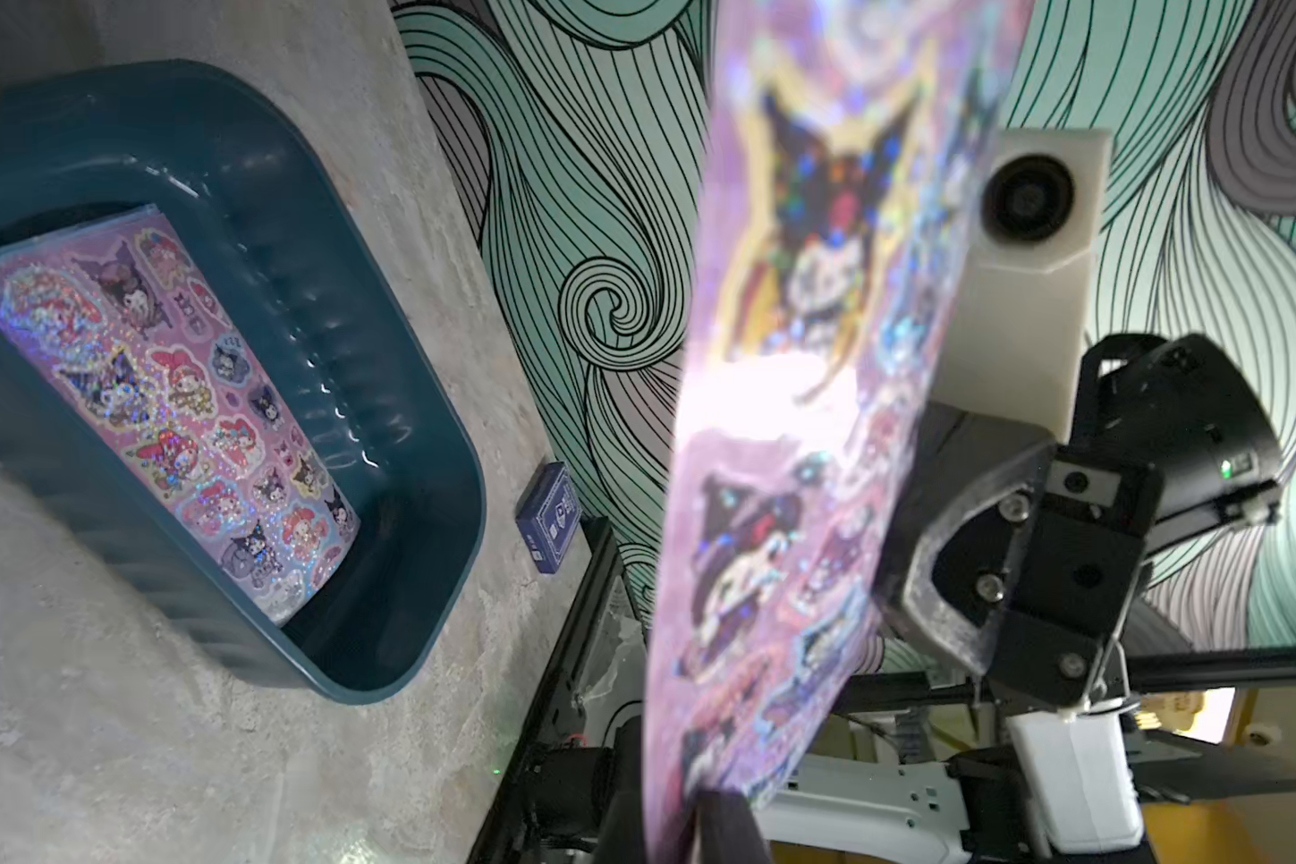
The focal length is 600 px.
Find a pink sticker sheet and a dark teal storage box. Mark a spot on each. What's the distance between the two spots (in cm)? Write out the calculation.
Pink sticker sheet: pixel (97, 295), depth ~ 23.3 cm
Dark teal storage box: pixel (38, 157), depth ~ 22.3 cm
Gap in the image plane ~ 4.7 cm
Depth gap = 23.3 - 22.3 = 1.0 cm
Total distance = sqrt(gap in the image plane**2 + depth gap**2) = sqrt(4.7**2 + 1.0**2) = 4.8 cm
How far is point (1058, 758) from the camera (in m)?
0.355
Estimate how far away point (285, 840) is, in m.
0.291
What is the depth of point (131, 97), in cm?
21.4
